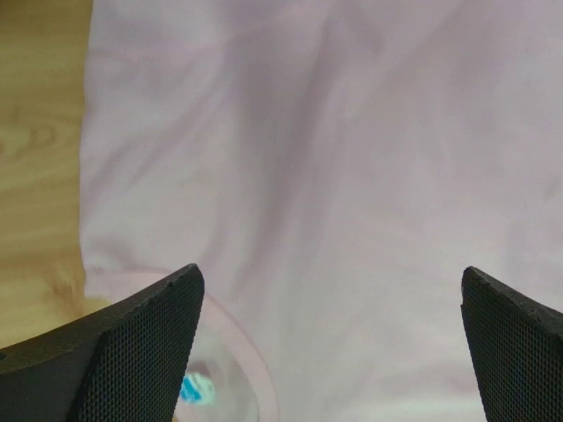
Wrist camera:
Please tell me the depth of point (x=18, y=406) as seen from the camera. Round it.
That's 7cm.
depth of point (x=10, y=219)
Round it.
It's roughly 28cm from the lens.
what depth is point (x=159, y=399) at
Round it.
12cm from the camera.
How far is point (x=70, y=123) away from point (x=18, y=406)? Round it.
About 22cm, straight-line.
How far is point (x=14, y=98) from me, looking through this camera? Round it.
I'd estimate 26cm.
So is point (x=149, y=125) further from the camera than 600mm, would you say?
no
